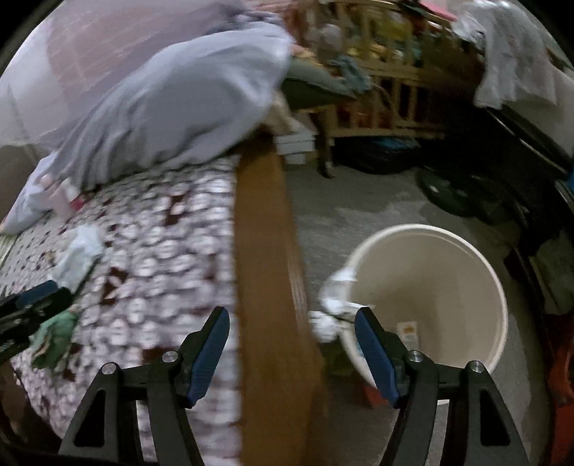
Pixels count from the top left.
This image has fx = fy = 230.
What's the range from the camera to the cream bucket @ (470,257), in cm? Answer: About 27.5 cm
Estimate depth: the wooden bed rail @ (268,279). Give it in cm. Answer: About 20.2 cm
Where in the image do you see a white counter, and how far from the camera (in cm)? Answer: No white counter visible
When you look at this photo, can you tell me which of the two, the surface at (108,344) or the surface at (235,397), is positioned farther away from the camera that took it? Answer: The surface at (108,344)
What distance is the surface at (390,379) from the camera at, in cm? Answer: About 6.1 cm
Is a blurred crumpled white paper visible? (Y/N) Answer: Y
